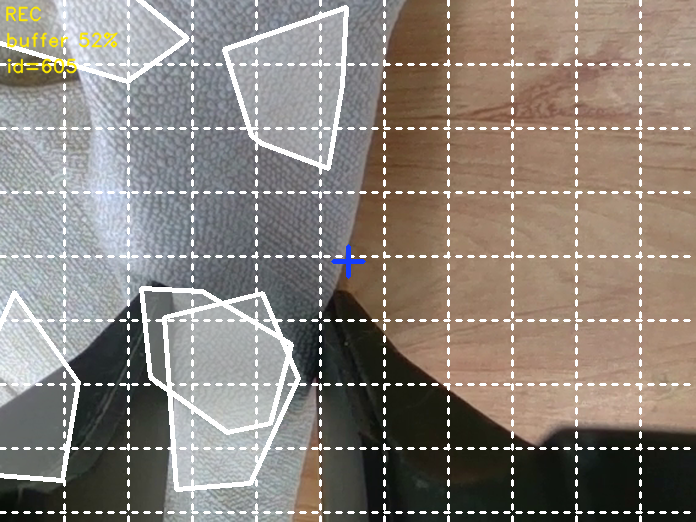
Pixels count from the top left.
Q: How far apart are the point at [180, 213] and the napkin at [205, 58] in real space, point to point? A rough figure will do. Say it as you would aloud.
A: Three centimetres
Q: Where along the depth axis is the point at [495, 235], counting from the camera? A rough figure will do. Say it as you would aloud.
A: Fourteen centimetres
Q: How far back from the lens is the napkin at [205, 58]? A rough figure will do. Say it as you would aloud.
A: Eleven centimetres
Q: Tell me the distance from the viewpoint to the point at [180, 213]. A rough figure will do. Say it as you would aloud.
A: Twelve centimetres
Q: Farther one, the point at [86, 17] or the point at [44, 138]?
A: The point at [44, 138]
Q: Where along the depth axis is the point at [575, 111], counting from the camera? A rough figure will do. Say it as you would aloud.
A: Thirteen centimetres
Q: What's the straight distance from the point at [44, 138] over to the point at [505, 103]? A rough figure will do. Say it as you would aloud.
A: Eight centimetres
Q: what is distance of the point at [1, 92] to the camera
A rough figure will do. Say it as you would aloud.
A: Twelve centimetres
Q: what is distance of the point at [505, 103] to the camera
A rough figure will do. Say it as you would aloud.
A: Thirteen centimetres
